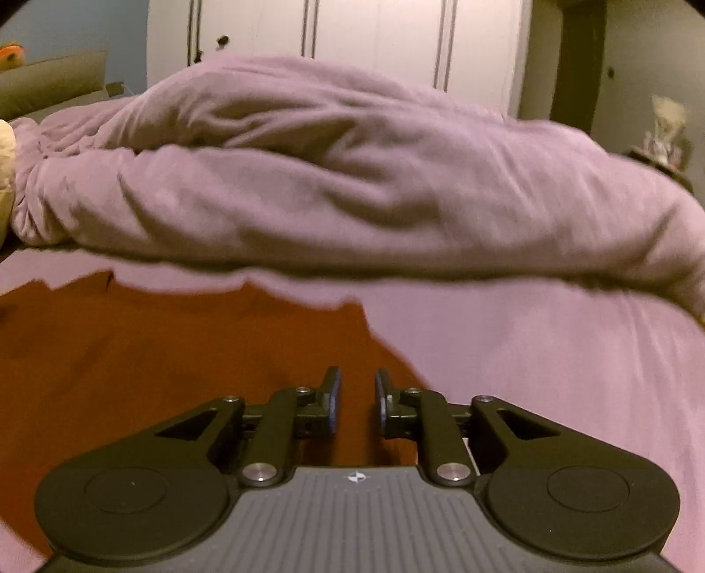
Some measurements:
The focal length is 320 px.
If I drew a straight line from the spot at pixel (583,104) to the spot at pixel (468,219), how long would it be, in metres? 3.319 m
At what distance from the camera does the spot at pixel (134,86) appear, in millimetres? 1567 mm
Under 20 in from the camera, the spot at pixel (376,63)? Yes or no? no
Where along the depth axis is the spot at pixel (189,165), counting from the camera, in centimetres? 29.9 cm
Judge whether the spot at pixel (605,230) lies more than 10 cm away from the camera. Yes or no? yes
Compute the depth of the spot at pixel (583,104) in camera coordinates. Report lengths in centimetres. 217.6 cm
